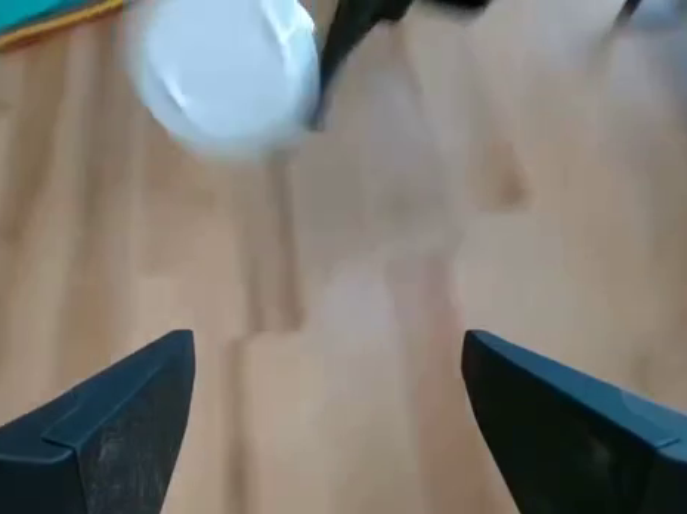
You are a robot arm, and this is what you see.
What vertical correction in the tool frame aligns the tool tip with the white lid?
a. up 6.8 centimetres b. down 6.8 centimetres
a. up 6.8 centimetres
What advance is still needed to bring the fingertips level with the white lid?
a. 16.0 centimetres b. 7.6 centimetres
b. 7.6 centimetres
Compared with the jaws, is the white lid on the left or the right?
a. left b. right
a. left
